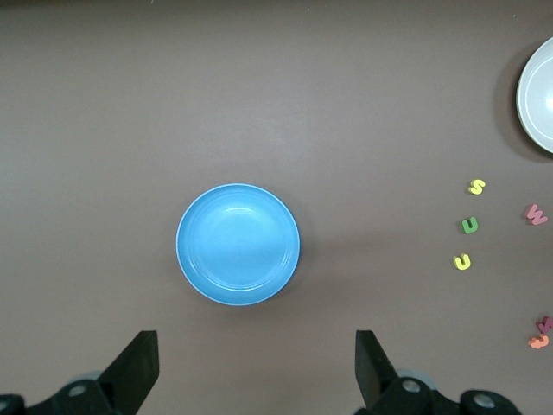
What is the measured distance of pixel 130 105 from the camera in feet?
1.760

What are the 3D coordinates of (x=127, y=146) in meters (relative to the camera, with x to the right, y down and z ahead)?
(-0.247, -0.105, 0.542)

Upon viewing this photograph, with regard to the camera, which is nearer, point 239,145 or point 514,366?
point 239,145

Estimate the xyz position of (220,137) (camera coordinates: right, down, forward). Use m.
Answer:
(-0.095, -0.120, 0.542)

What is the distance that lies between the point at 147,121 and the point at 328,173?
306 millimetres

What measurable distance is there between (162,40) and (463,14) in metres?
0.482

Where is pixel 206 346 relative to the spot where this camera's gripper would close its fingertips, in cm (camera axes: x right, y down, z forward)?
(-11.5, 16.9, 40.7)

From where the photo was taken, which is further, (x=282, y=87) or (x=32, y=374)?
(x=32, y=374)

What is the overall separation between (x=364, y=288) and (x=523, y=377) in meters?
0.326

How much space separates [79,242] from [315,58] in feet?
1.611

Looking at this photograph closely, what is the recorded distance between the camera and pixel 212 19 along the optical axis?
526 mm

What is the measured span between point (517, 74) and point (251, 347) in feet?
2.059

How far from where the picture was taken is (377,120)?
1.777ft

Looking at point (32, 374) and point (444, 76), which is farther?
point (32, 374)

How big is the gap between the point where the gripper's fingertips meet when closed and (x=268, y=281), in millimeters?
390

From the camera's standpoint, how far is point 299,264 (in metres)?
0.561

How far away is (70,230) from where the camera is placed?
55.2 centimetres

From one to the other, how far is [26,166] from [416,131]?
2.098ft

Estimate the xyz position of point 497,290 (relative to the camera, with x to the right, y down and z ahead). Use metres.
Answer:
(0.373, 0.135, 0.568)

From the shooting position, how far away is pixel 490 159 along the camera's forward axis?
54.9 centimetres

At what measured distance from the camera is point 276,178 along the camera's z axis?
0.548m

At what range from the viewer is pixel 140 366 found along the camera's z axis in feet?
0.428

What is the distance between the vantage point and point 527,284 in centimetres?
56.7

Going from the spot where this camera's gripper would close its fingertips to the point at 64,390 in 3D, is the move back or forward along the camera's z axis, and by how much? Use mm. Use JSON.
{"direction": "back", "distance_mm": 61}

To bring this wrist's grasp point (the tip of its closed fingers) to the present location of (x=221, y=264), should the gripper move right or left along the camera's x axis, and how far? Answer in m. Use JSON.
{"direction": "left", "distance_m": 0.085}
